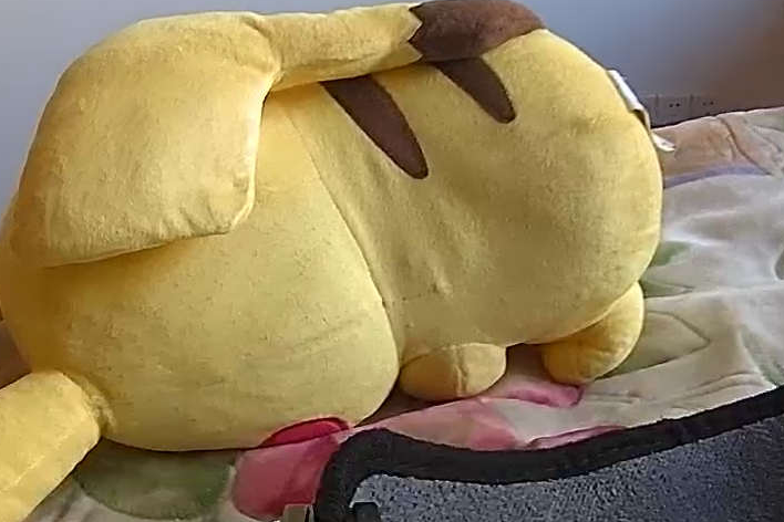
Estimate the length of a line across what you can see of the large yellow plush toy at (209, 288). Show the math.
Actual size ≈ 22.7 cm
Edges: (127, 26), (258, 444)
Size in the image = √((258 - 127)² + (444 - 26)²) = 438 px
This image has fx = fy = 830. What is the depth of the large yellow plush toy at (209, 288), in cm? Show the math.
Depth = focal length · actual size / size in the image = 830 · 22.7 / 438 = 43.0 cm
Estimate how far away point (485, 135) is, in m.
0.426
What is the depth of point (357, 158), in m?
0.427
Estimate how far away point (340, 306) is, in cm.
41.7
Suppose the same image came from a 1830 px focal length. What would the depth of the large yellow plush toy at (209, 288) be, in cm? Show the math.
Depth = focal length · actual size / size in the image = 1830 · 22.7 / 438 = 94.8 cm
